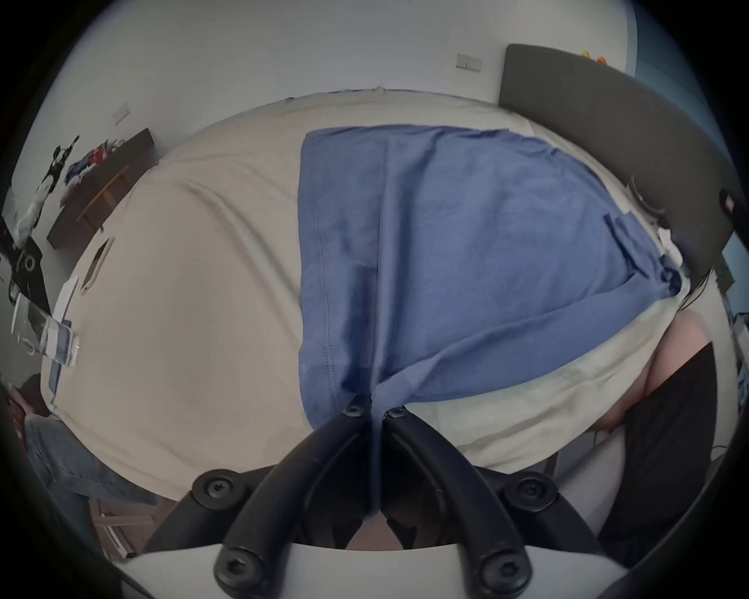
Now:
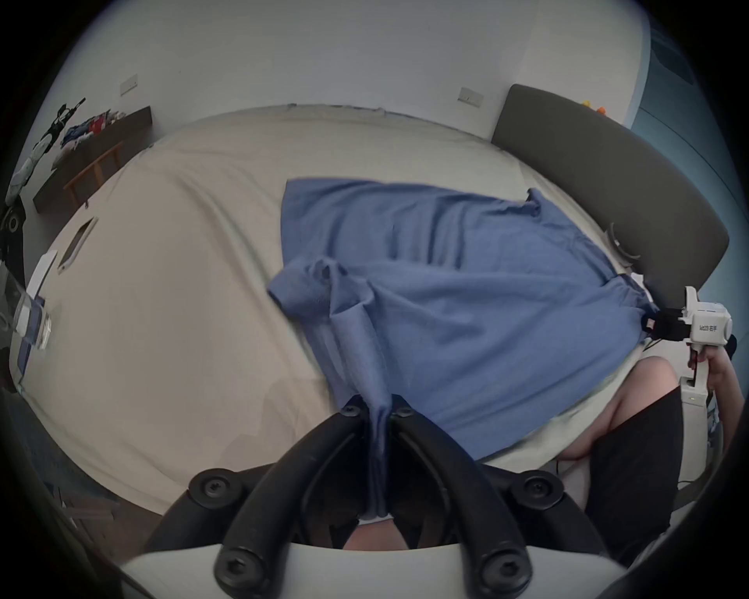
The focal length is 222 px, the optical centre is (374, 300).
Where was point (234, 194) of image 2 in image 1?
[239, 187]
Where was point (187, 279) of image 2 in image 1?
[199, 273]
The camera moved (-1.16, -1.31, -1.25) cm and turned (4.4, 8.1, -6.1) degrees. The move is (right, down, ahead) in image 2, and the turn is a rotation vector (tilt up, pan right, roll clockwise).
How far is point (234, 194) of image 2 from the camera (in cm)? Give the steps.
In image 1: (239, 187)
Lens distortion: too large to triangulate
Estimated depth: about 24.3 cm
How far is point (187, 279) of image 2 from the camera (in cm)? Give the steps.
In image 1: (199, 273)
Lens distortion: too large to triangulate
Estimated depth: about 15.8 cm
